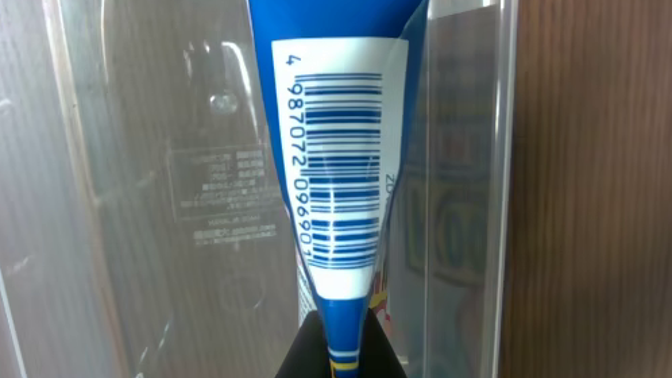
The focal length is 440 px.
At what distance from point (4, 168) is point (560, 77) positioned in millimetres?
251

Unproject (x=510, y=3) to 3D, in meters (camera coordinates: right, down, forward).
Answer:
(0.082, -0.087, 0.202)

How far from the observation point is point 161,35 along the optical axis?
0.171 meters

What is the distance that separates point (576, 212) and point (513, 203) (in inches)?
1.65

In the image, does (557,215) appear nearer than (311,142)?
No

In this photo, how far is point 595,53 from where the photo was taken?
21.9 cm

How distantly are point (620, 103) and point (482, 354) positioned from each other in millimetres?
156

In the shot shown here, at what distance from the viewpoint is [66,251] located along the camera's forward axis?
18.1 centimetres

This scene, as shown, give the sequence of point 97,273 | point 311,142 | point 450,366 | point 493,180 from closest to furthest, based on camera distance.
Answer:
point 311,142 < point 97,273 < point 493,180 < point 450,366

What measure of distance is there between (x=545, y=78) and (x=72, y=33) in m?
0.211

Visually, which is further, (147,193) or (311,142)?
(147,193)

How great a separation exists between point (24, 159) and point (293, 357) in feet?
0.512

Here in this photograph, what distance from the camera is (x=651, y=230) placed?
25.5cm

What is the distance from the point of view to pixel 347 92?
0.067 metres

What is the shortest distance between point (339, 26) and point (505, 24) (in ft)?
0.555

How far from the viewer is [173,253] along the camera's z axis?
0.628 ft

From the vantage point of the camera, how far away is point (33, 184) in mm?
172

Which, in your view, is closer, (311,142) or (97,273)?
(311,142)

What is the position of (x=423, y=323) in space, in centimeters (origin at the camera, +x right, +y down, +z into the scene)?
(4.6, 7.1, 23.3)

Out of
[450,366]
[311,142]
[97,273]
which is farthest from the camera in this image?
[450,366]

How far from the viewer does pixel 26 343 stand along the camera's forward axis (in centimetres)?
18.6

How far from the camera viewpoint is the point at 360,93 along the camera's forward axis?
2.64 inches

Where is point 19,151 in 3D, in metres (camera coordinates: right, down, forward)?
(-0.122, -0.014, 0.168)
